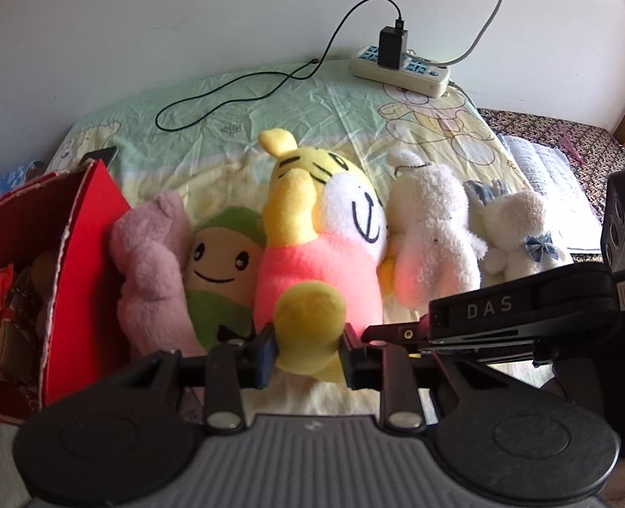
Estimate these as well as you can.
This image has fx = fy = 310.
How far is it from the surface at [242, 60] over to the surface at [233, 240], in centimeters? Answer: 43.7 centimeters
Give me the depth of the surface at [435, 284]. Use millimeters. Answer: 233 millimeters
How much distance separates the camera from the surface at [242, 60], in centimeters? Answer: 47.2 centimeters
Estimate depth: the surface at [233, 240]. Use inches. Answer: 8.2 inches
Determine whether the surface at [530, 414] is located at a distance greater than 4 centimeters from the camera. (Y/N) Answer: Y
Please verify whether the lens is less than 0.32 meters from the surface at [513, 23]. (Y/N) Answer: N
